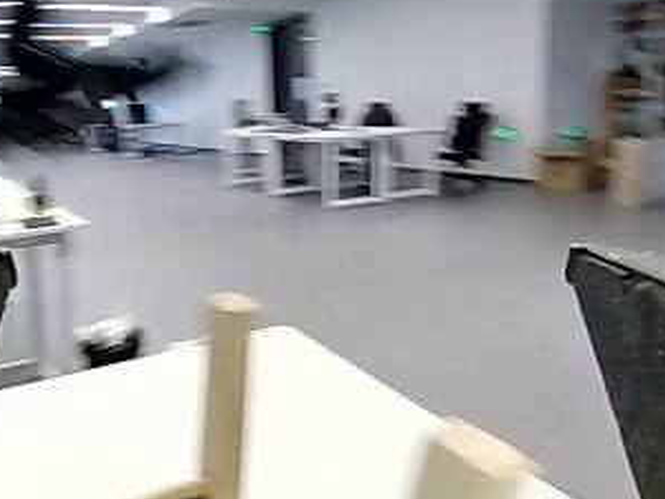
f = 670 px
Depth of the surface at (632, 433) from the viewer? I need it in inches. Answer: 3.5in
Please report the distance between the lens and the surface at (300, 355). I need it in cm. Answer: 86.6cm
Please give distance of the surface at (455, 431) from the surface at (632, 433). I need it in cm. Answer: 16.3cm
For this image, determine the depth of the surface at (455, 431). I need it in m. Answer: 0.247m
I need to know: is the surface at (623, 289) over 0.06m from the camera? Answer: Yep
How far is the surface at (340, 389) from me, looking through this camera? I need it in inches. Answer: 30.8in
